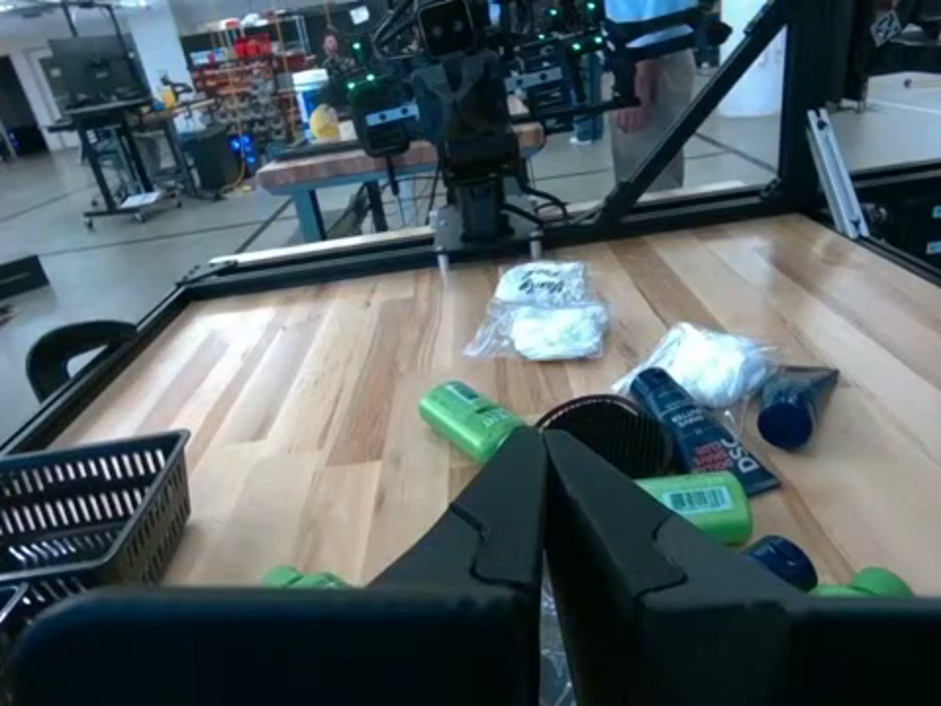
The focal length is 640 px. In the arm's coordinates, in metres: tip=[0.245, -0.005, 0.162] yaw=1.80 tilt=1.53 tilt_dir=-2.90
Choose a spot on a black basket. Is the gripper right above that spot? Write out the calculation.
Black basket: at (59, 520)
Spot straight below the gripper: below the picture
Gap right in the picture ≈ -0.295 m
Gap up in the picture ≈ 0.225 m
Picture right, in the arm's axes = (cos(yaw), sin(yaw)) = (cos(1.80), sin(1.80)) = (-0.227, 0.974)
Picture up, in the arm's axes = (-sin(yaw), cos(yaw)) = (-0.974, -0.227)
Move = gap right × picture right + gap up × picture up = -0.295 × (-0.227, 0.974) + 0.225 × (-0.974, -0.227) = (-0.152, -0.338) m
Goal = tip + move = (0.245, -0.005) + (-0.152, -0.338) = (0.093, -0.343) m
Distance to move = √((-0.152)² + (-0.338)²) = 0.371 m
Lined up (within 0.02 m)? 0.371 ≥ 0.02, so no
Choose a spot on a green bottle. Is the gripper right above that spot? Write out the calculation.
Green bottle: at (461, 412)
Spot straight below the gripper: below the picture
Gap right in the picture ≈ -0.043 m
Gap up in the picture ≈ 0.267 m
Picture right, in the arm's axes = (cos(yaw), sin(yaw)) = (cos(1.80), sin(1.80)) = (-0.227, 0.974)
Picture up, in the arm's axes = (-sin(yaw), cos(yaw)) = (-0.974, -0.227)
Move = gap right × picture right + gap up × picture up = -0.043 × (-0.227, 0.974) + 0.267 × (-0.974, -0.227) = (-0.250, -0.102) m
Goal = tip + move = (0.245, -0.005) + (-0.250, -0.102) = (-0.005, -0.107) m
Distance to move = √((-0.250)² + (-0.102)²) = 0.270 m
Lined up (within 0.02 m)? 0.270 ≥ 0.02, so no
